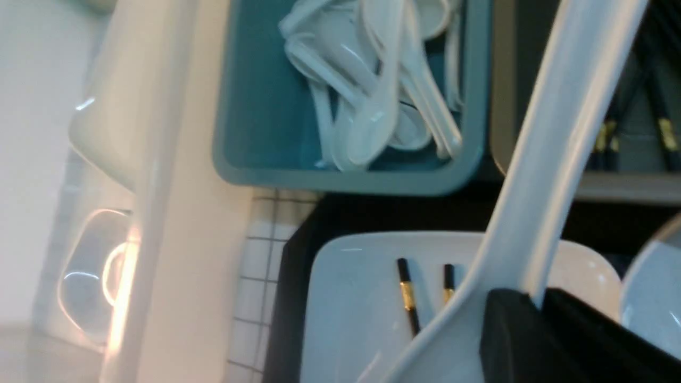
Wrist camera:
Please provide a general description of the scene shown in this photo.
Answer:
The photo looks down on an assortment of containers and dishes, including a blue-green bin that holds white plastic spoons. A large white utensil, partly out of focus, crosses the foreground close to the camera, with dark gripper fingers at the lower edge. Thin black sticks with gold bands rest on a white dish, and similar ones lie in a dark container at the right.
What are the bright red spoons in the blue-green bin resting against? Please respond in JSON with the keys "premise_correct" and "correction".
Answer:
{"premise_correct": false, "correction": "The spoons in the blue-green bin are white, not bright red."}
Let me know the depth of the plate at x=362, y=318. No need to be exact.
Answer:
About 0.40m.
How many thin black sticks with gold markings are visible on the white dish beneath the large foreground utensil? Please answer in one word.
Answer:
Two
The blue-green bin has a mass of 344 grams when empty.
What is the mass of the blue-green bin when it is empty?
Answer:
The empty blue-green bin has a mass of 344 grams.
